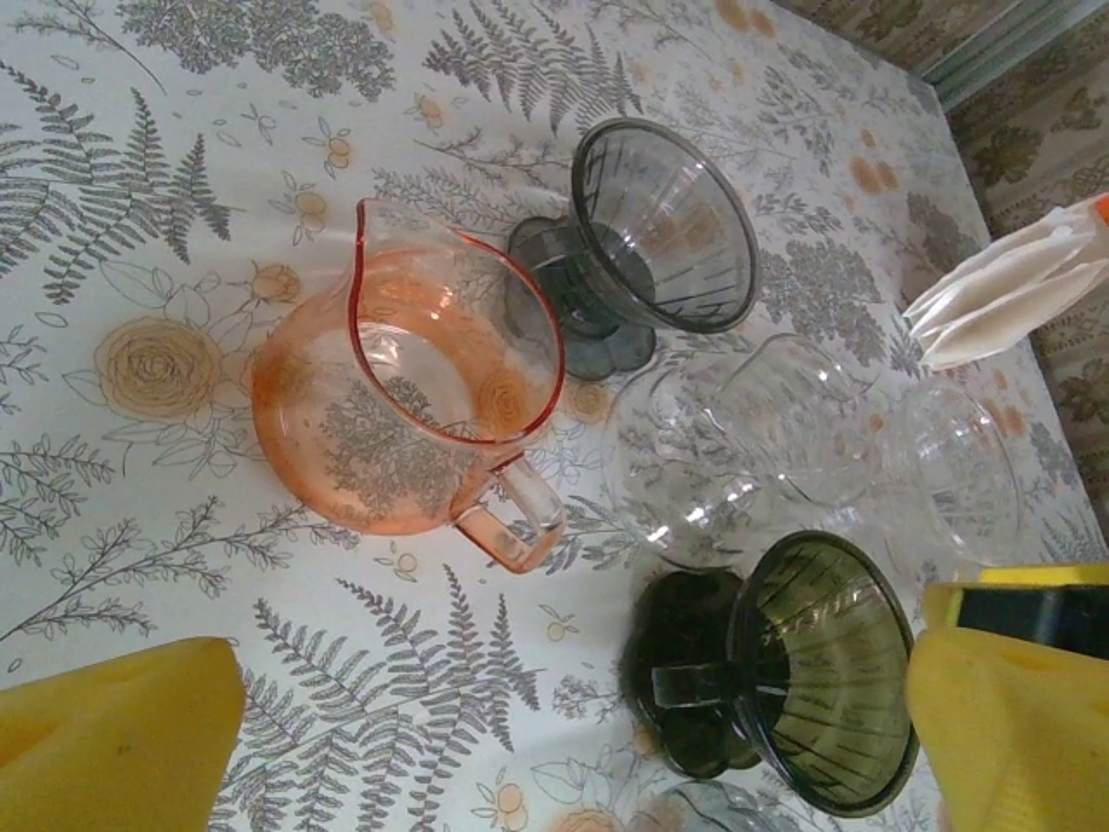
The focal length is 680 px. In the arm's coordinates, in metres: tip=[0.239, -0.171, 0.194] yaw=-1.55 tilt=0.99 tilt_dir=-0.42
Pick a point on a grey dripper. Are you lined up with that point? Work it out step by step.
Grey dripper: at (667, 226)
Where the gripper would land if lowered straight down: (292, 692)
Error right in the picture ≈ 0.138 m
Error up in the picture ≈ 0.215 m
Picture right, in the arm's axes = (cos(yaw), sin(yaw)) = (cos(-1.55), sin(-1.55)) = (0.021, -1.000)
Picture up, in the arm's axes = (-sin(yaw), cos(yaw)) = (1.000, 0.021)
Move = error right * picture right + error up * picture up = 0.138 * (0.021, -1.000) + 0.215 * (1.000, 0.021) = (0.218, -0.133) m
New position = tip + move = (0.239, -0.171) + (0.218, -0.133) = (0.457, -0.304) m
Distance to move = sqrt(0.218^2 + (-0.133)^2) = 0.255 m
Lined up (within 0.02 m)? 0.255 >= 0.02, so no
